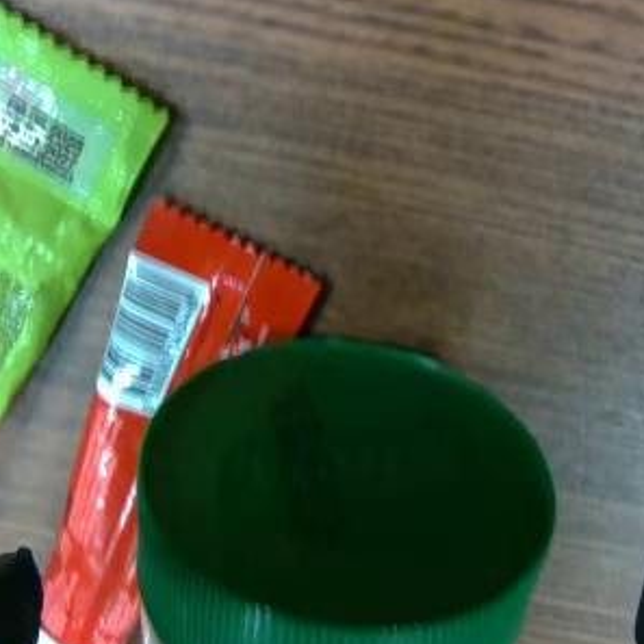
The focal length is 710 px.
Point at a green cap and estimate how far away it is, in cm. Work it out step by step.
Location: (348, 504)
Opposite edges: (142, 532), (551, 532)
Apparent size = 551 - 142 = 409 px
True size: about 5.9 cm
Depth = focal length * true size / apparent size = 710 * 5.9 / 409 = 10.2 cm
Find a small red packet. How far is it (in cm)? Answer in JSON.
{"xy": [217, 300], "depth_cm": 13.3}
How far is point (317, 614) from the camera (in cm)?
8.8
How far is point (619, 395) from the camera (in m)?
0.14
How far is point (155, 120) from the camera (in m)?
0.12
